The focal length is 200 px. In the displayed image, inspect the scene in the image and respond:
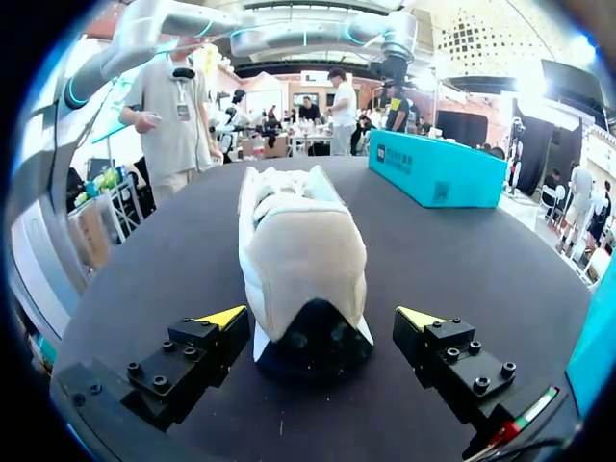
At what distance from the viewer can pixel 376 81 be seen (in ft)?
15.511

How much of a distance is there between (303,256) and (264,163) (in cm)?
78.2

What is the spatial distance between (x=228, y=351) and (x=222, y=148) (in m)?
3.435

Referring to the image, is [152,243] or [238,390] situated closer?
[238,390]

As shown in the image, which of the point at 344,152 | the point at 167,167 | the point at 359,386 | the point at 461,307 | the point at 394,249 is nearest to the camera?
the point at 359,386

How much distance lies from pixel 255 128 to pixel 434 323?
309.1 centimetres

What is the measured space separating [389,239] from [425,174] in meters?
0.198

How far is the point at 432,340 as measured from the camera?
63 mm

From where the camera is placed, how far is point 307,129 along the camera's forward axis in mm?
2517

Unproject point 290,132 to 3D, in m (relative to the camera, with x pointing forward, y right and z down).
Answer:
(2.581, -0.452, -1.484)

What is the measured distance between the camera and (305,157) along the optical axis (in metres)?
0.845

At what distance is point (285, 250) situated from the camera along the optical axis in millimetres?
85

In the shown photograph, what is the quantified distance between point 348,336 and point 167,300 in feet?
0.663

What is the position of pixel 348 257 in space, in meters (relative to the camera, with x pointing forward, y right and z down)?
(0.090, 0.012, 0.009)

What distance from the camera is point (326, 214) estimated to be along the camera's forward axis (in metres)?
0.084

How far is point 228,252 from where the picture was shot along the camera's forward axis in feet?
0.837

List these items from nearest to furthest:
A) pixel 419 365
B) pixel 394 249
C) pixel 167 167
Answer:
1. pixel 419 365
2. pixel 394 249
3. pixel 167 167

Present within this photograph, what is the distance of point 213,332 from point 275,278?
0.038m

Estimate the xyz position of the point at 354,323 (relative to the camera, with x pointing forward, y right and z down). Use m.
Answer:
(0.107, 0.019, 0.049)

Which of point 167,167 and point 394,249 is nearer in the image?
point 394,249

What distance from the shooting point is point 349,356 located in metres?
0.121

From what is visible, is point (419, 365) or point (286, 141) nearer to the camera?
point (419, 365)

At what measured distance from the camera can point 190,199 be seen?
17.22 inches
